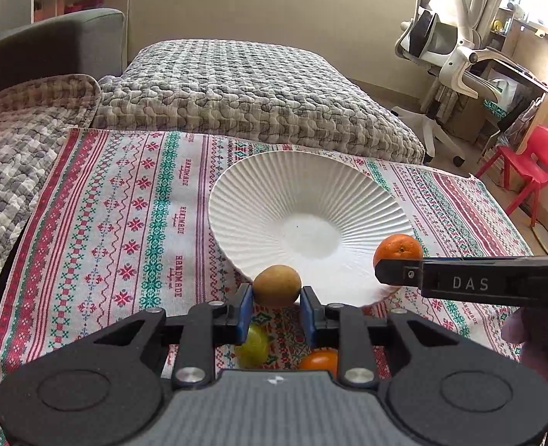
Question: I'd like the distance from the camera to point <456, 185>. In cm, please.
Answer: 49.1 cm.

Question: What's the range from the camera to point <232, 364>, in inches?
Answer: The depth is 7.7 in.

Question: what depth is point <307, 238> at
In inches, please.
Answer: Close to 11.9 in.

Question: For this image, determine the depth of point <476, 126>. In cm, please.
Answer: Around 168.8 cm.

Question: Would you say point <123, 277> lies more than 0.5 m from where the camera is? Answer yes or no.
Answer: no

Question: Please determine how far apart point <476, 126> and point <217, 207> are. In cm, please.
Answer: About 225.6 cm apart.

